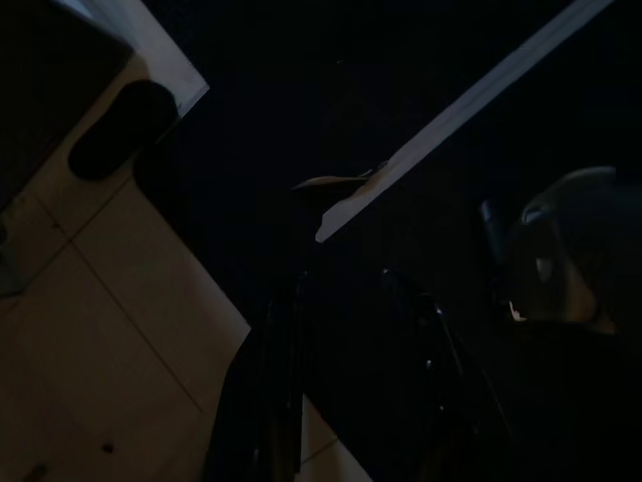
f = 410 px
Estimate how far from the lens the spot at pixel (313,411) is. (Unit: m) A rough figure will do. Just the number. 0.56
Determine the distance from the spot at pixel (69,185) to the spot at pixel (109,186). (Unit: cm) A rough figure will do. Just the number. 7
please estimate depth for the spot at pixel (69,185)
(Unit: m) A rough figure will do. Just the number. 0.60
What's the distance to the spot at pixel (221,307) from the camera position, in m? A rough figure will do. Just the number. 0.57
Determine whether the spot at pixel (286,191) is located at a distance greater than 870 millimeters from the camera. No
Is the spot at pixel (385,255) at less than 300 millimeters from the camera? No
